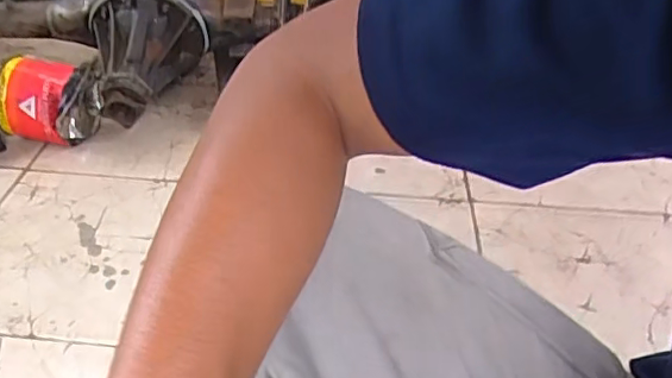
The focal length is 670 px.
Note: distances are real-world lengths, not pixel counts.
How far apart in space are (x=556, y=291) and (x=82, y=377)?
2.253 ft

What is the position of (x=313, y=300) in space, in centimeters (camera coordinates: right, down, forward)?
(-1.2, 5.7, 33.9)

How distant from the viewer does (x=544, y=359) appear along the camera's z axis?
0.374 m

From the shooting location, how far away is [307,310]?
339 mm

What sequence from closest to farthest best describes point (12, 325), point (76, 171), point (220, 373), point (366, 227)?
point (220, 373)
point (366, 227)
point (12, 325)
point (76, 171)

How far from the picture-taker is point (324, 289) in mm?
339

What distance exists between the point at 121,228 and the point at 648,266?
820 millimetres

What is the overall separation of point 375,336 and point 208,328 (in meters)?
0.118

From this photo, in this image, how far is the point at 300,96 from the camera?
296 mm

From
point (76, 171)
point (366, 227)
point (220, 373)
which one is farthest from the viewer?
point (76, 171)

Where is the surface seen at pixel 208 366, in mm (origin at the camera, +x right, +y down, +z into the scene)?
(-49, 69, 251)

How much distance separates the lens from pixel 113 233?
3.460 ft

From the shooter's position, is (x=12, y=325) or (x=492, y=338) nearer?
(x=492, y=338)

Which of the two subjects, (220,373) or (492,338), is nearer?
(220,373)

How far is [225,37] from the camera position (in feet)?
4.741

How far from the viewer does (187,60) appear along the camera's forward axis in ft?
4.854

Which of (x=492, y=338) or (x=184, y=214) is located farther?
(x=492, y=338)

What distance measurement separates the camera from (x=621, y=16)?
0.791 ft

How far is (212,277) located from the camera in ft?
0.860

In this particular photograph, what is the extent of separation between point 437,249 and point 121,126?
109.5 cm

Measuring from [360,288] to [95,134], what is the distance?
1.107 meters

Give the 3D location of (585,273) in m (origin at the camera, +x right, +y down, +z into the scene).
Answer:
(0.372, 0.130, 1.053)

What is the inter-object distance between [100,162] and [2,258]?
0.973 ft
